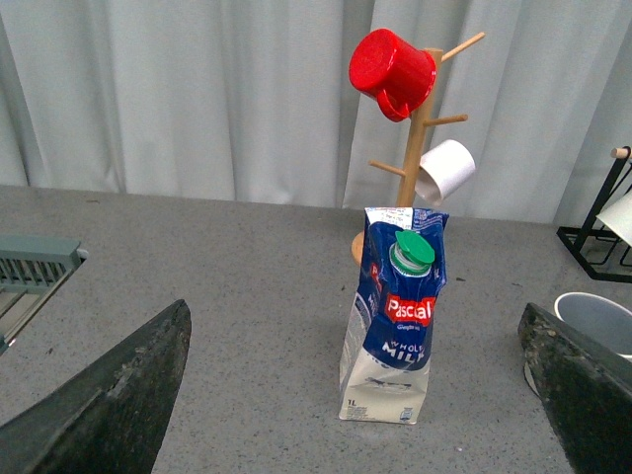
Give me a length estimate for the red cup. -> 9.2 cm
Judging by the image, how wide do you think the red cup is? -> 6.5 cm
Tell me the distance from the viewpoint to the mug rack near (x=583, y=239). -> 61.7 cm
